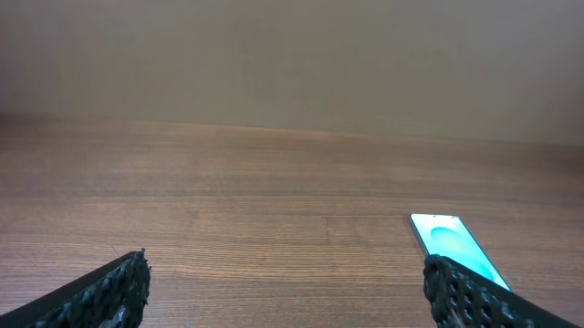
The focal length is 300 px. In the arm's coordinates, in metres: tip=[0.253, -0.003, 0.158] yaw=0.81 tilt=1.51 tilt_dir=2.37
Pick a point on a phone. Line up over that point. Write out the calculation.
Phone: pixel (444, 237)
Spot straight below the gripper: below the picture
Error right in the picture: about 0.204 m
Error up in the picture: about 0.206 m
Picture right, in the arm's axes = (cos(yaw), sin(yaw)) = (cos(0.81), sin(0.81)) = (0.689, 0.724)
Picture up, in the arm's axes = (-sin(yaw), cos(yaw)) = (-0.724, 0.689)
Move = error right * picture right + error up * picture up = 0.204 * (0.689, 0.724) + 0.206 * (-0.724, 0.689) = (-0.009, 0.290) m
Goal = tip + move = (0.253, -0.003) + (-0.009, 0.290) = (0.244, 0.287) m
Length of the move = sqrt((-0.009)^2 + 0.290^2) = 0.290 m
Already lined up (within 0.02 m)? 0.290 >= 0.02, so no
